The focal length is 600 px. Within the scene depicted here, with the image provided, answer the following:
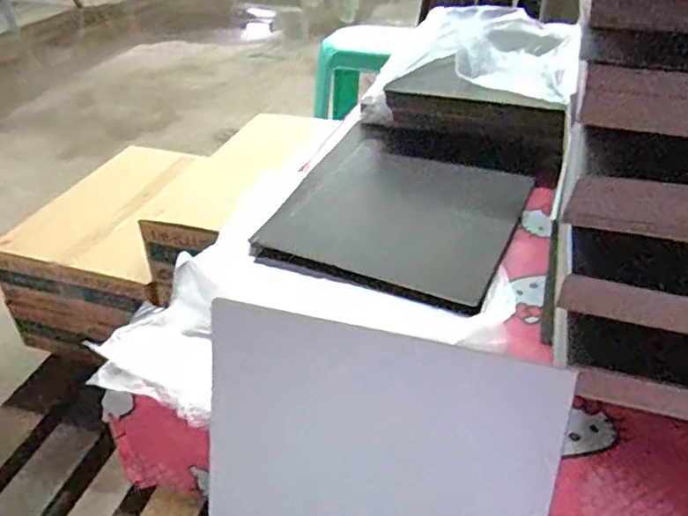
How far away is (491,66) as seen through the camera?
0.902 metres

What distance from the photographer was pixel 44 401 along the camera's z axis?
1278 mm

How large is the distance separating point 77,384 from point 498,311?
3.388ft

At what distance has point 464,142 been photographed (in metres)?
0.833

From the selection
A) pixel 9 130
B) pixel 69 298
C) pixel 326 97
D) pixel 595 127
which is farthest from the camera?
pixel 9 130

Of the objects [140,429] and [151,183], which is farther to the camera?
[151,183]

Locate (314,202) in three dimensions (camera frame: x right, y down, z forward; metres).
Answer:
(-0.037, -0.068, 0.735)

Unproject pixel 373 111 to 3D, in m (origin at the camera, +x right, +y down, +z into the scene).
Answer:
(0.045, -0.218, 0.894)

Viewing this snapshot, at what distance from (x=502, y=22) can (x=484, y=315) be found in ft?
1.899

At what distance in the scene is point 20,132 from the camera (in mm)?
2562

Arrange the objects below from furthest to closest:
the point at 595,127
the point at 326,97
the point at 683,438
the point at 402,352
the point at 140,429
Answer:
1. the point at 326,97
2. the point at 140,429
3. the point at 683,438
4. the point at 402,352
5. the point at 595,127

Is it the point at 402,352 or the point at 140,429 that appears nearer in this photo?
the point at 402,352

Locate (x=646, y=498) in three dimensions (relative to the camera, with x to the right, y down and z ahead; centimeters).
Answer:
(21.1, 16.8, 42.0)

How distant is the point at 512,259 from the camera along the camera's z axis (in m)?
0.661

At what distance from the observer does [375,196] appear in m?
0.760

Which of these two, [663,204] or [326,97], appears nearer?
[663,204]

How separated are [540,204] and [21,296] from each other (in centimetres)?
107.9

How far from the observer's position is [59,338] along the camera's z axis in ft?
4.418

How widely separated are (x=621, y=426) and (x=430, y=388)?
0.570ft

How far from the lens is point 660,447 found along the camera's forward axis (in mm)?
451

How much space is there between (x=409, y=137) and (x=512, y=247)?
268 millimetres

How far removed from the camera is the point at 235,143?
142.9 cm

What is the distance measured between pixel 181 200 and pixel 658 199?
1.201 meters
